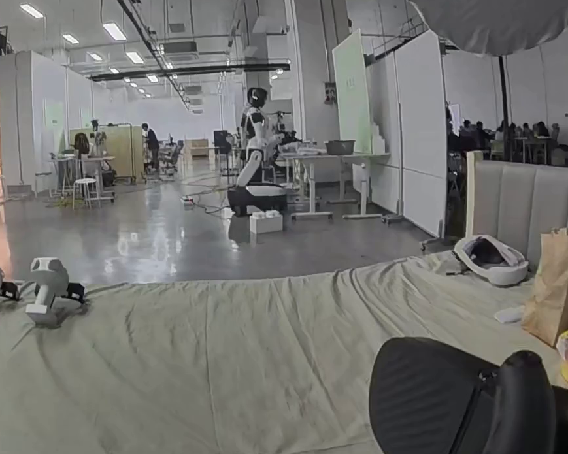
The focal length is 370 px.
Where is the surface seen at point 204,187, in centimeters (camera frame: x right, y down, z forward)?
(-135.8, -67.8, 625.3)

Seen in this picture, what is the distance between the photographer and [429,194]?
3.296 metres

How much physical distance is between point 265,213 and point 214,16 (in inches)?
206.31

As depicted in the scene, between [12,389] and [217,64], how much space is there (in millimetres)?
7432

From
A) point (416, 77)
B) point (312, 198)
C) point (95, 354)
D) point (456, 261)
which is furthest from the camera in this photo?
point (312, 198)

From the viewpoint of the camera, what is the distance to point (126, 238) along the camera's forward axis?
141.27 inches

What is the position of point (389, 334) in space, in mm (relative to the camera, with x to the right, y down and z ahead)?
(269, 264, 897)

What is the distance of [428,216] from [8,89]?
726.2 centimetres

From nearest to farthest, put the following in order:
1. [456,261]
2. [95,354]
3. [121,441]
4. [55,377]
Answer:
[121,441]
[55,377]
[95,354]
[456,261]

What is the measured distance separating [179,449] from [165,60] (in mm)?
7620

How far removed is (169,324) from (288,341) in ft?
1.018

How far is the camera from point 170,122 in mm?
6937

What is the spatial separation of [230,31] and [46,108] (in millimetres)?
4140

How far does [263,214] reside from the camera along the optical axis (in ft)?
12.550

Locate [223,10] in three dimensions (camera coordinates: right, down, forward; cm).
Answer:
(-104.7, -450.2, 679.2)

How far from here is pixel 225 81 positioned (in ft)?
22.872

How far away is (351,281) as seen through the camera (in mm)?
1242

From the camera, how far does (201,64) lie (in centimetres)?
695.2

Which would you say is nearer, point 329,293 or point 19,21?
point 329,293

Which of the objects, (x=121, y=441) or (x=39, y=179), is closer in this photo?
(x=121, y=441)

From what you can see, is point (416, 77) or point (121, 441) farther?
point (416, 77)

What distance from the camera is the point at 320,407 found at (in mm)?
642

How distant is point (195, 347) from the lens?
0.830 meters
